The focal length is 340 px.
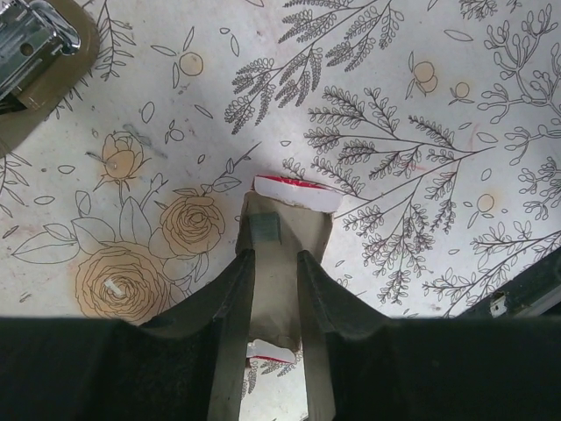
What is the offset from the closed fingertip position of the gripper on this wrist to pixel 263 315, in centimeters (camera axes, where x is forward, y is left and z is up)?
(0.8, 0.5, -2.8)

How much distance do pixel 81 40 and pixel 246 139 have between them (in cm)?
6.7

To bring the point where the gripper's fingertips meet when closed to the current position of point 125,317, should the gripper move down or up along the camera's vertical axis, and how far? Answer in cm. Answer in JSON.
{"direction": "down", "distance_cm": 2.6}

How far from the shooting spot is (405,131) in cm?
15.2

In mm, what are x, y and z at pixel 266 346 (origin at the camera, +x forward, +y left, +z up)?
(160, 7, -62)

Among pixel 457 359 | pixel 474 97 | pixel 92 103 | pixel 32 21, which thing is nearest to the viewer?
pixel 457 359

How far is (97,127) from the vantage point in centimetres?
13.4

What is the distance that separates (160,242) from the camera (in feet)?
0.478

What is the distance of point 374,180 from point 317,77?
0.051 meters

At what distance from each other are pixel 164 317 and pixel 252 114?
0.301ft

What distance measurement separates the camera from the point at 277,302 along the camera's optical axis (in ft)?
0.516

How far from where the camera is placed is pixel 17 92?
11.6cm

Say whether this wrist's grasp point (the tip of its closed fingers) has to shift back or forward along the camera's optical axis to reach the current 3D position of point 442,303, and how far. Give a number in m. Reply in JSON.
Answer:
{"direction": "forward", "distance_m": 0.022}

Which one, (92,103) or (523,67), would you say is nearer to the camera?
(92,103)

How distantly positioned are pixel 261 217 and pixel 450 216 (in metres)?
0.092

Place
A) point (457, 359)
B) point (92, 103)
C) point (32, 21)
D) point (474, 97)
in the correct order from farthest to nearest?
point (474, 97) → point (92, 103) → point (32, 21) → point (457, 359)

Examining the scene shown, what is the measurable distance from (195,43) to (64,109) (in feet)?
0.186

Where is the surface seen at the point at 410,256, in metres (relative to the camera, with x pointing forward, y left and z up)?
(0.164, -0.062, -0.020)

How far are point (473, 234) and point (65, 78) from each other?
18.8 centimetres

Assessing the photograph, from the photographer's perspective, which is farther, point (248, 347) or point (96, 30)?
point (248, 347)

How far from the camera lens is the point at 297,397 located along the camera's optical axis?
0.557ft

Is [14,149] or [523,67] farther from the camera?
[523,67]

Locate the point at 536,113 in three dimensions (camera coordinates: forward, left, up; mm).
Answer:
(160, -121, 48)

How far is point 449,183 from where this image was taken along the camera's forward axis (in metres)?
0.160

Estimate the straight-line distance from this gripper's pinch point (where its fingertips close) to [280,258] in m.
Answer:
0.005

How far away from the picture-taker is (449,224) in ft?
0.538

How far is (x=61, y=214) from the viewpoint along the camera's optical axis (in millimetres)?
138
